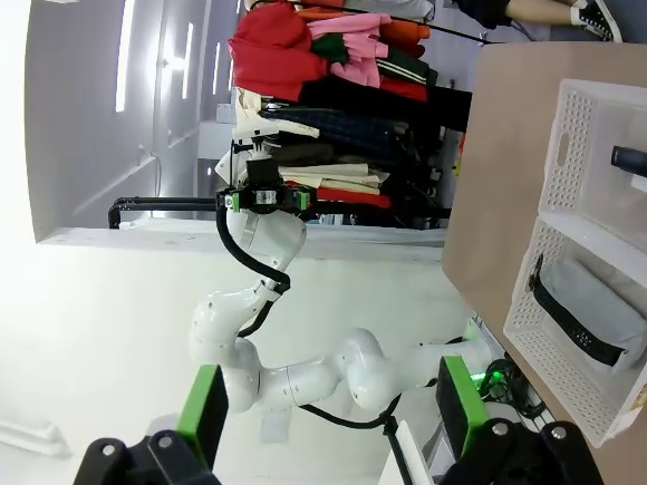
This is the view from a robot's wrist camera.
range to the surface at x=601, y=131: 49 centimetres
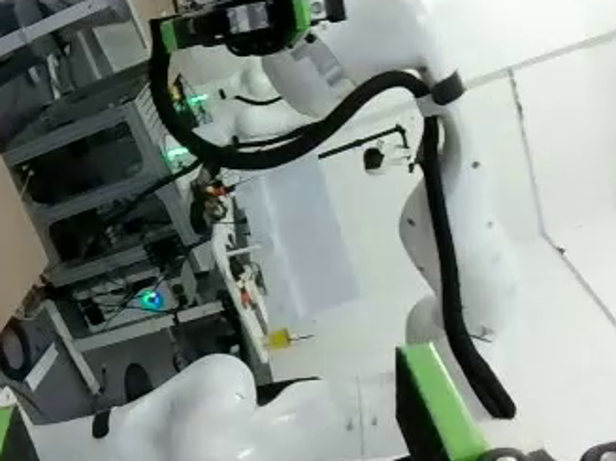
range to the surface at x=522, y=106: 439 centimetres
